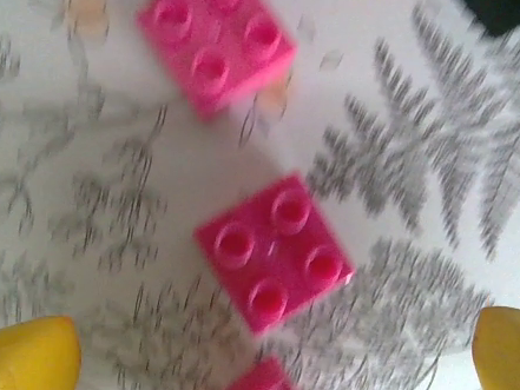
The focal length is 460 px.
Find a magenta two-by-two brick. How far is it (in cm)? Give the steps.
Location: (274, 252)
Opposite edges: (223, 285), (326, 224)
Size in the image = √((326 − 223)² + (285 − 224)²) = 120 px
Actual size ≈ 3.0 cm
Distance from the camera = focal length × actual size / size in the image = 460 × 3.0 / 120 = 11.5 cm
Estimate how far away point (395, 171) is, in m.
0.143
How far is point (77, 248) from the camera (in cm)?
12.9
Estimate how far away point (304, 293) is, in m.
0.117
